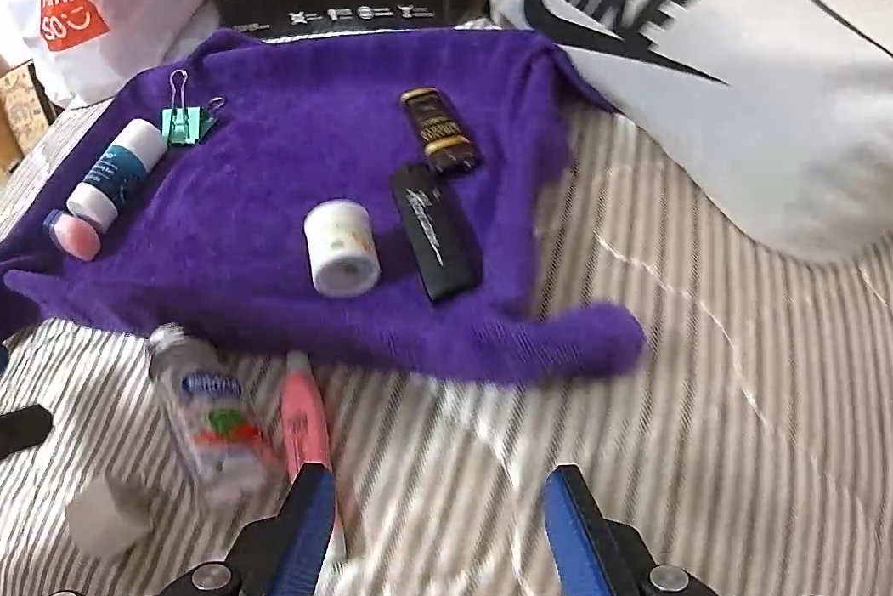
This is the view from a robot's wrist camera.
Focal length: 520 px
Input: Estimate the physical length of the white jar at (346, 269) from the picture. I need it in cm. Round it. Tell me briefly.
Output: Looks like 4 centimeters.
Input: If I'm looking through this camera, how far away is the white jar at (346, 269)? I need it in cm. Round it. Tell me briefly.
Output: Approximately 21 centimeters.
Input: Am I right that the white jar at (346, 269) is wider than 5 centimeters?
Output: no
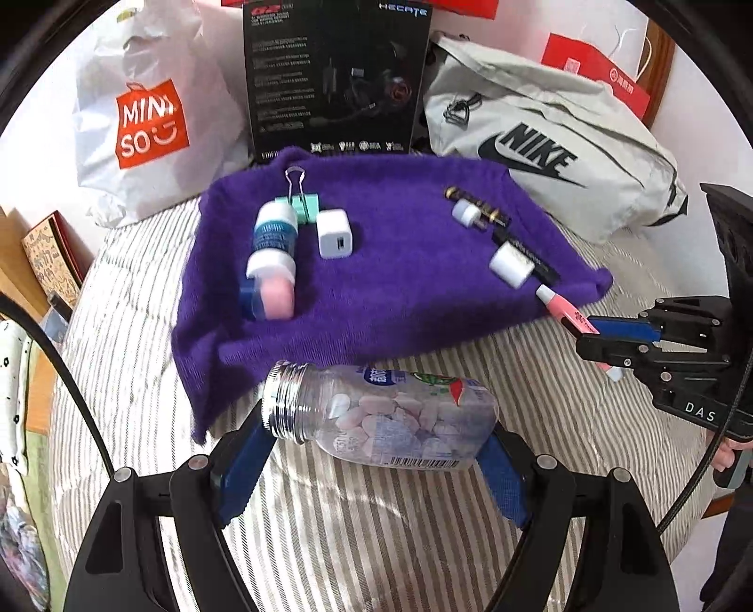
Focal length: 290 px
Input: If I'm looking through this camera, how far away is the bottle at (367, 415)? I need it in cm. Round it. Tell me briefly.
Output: Approximately 9 centimeters.
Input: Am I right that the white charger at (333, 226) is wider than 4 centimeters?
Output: no
